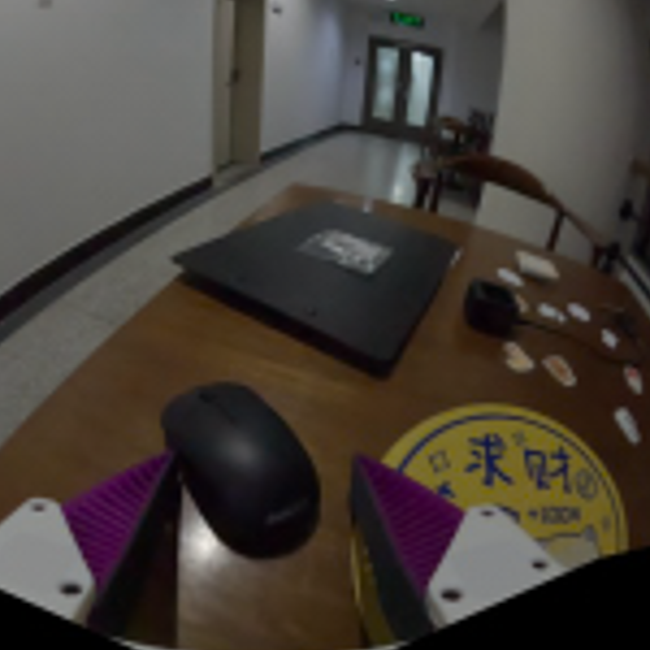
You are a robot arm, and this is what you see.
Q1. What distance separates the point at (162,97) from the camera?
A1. Depth: 1.921 metres.

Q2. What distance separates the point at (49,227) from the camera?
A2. Depth: 1.454 metres.

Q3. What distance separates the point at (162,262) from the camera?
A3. Depth: 1.873 metres.

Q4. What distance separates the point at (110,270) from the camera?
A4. Depth: 1.741 metres.

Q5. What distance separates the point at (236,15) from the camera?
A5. Depth: 2.600 metres.

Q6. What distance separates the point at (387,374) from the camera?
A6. Depth: 0.289 metres.

